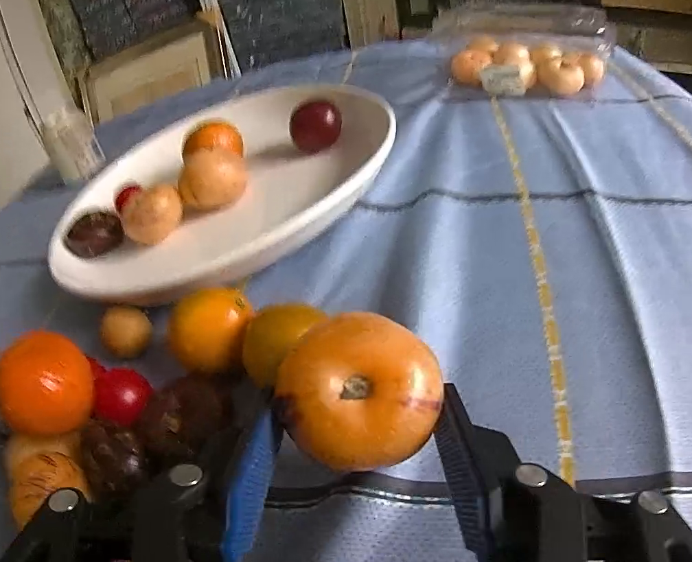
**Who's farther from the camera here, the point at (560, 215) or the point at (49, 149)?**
The point at (49, 149).

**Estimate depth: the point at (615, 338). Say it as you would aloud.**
Fourteen centimetres.

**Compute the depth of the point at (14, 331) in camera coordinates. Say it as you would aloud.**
Twenty-five centimetres.

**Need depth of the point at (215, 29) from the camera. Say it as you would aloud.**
One hundred eleven centimetres.

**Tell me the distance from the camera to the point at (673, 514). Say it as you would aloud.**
Five centimetres.

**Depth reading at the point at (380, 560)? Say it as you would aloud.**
Eleven centimetres.

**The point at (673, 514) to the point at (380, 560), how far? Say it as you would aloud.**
Nine centimetres.

